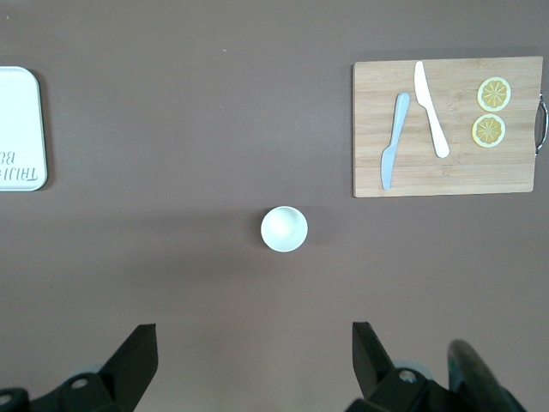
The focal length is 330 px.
What's the camera depth reading for pixel <187, 150>?
Answer:
0.613 m.
If I'm looking through this camera, how far away is pixel <441, 247>?
Answer:
0.634 m.
What depth would a depth sensor at the camera report for pixel <117, 53>?
Answer:
0.590 m.
